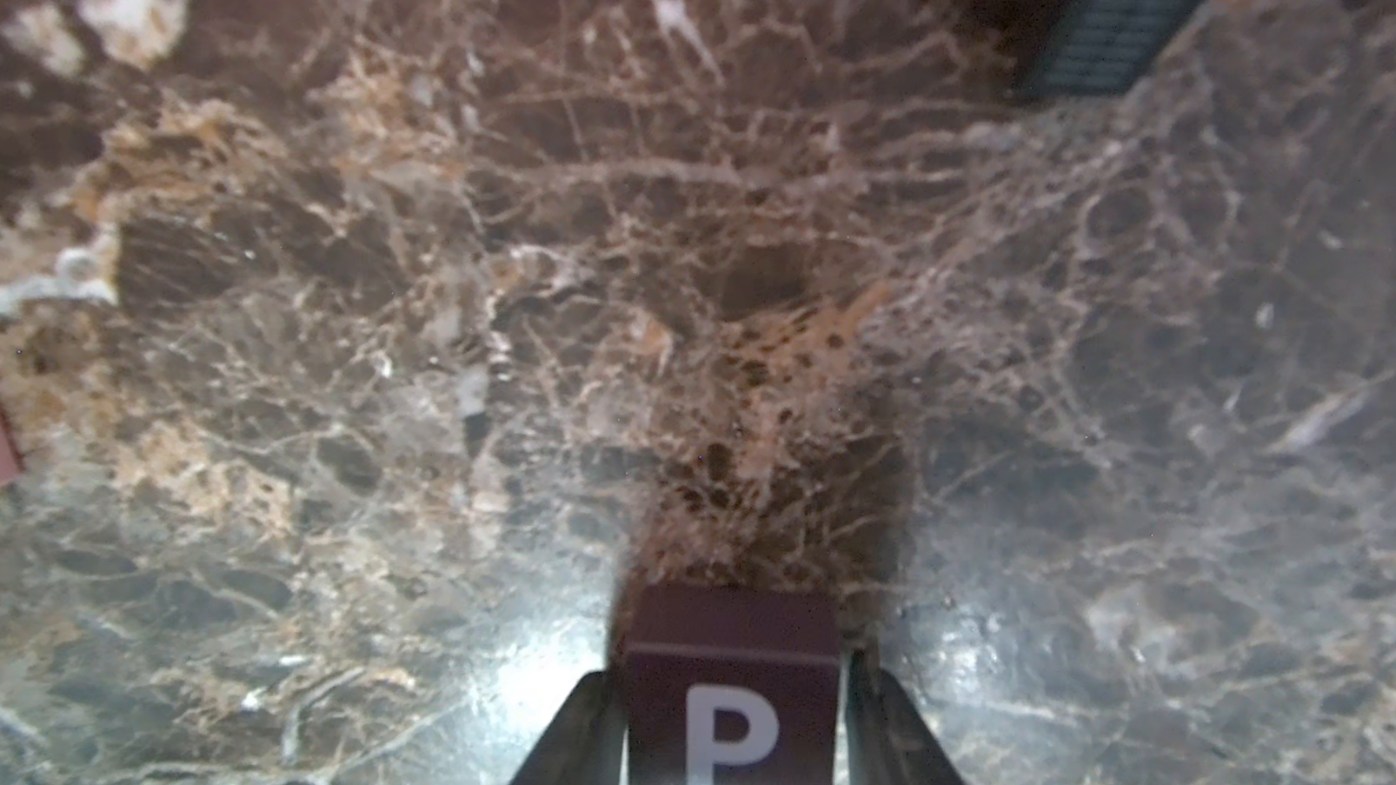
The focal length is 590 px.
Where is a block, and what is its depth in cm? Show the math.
Position in the image: (730, 657)
Endpoints: (627, 701), (836, 715)
Apparent size = √((836 - 627)² + (715 - 701)²) = 209 px
Real size ≈ 2.9 cm
Distance = focal length · real size / apparent size = 590 · 2.9 / 209 = 8.2 cm
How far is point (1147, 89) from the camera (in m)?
0.07
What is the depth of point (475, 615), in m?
0.10
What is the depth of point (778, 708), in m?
0.08
